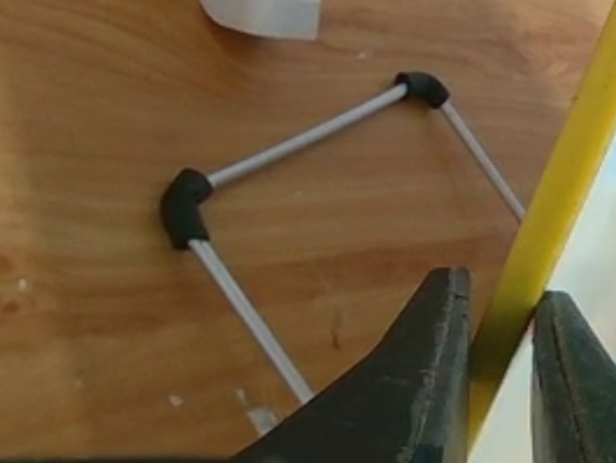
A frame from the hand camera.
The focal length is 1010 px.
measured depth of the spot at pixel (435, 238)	384 mm
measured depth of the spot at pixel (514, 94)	462 mm
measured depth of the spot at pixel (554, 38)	509 mm
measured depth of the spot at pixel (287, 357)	312 mm
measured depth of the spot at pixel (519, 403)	151 mm
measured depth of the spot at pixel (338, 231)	350 mm
